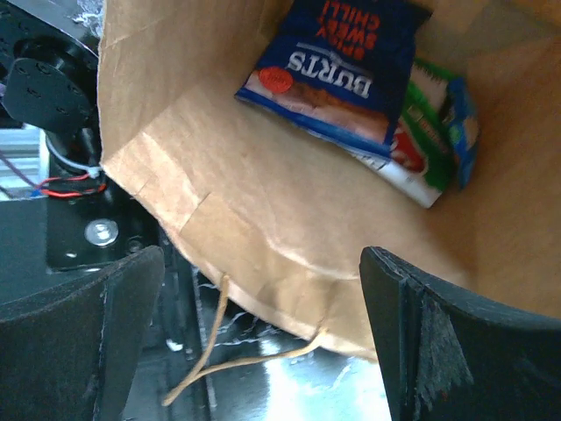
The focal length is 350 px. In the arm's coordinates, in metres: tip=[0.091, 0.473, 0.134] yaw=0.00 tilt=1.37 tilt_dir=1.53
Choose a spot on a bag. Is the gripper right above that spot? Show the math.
Bag: pixel (264, 194)
Going straight down, the gripper lands at: (236, 296)
Gap right in the picture ≈ 0.019 m
Gap up in the picture ≈ 0.082 m
Picture right, in the arm's axes = (cos(yaw), sin(yaw)) = (cos(0.00), sin(0.00)) = (1.000, 0.000)
Picture up, in the arm's axes = (-sin(yaw), cos(yaw)) = (0.000, 1.000)
Move = gap right × picture right + gap up × picture up = 0.019 × (1.000, 0.000) + 0.082 × (0.000, 1.000) = (0.019, 0.082) m
Goal = tip + move = (0.091, 0.473) + (0.019, 0.082) = (0.110, 0.555) m
Length of the move = √(0.019² + 0.082²) = 0.084 m
Lined up (within 0.02 m)? 0.084 ≥ 0.02, so no
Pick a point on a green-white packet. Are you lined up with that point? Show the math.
Green-white packet: pixel (429, 141)
Going straight down, the gripper lands at: (236, 296)
Gap right in the picture ≈ 0.172 m
Gap up in the picture ≈ 0.153 m
Picture right, in the arm's axes = (cos(yaw), sin(yaw)) = (cos(0.00), sin(0.00)) = (1.000, 0.000)
Picture up, in the arm's axes = (-sin(yaw), cos(yaw)) = (0.000, 1.000)
Move = gap right × picture right + gap up × picture up = 0.172 × (1.000, 0.000) + 0.153 × (0.000, 1.000) = (0.172, 0.153) m
Goal = tip + move = (0.091, 0.473) + (0.172, 0.153) = (0.263, 0.626) m
Length of the move = √(0.172² + 0.153²) = 0.230 m
Lined up (within 0.02 m)? 0.230 ≥ 0.02, so no
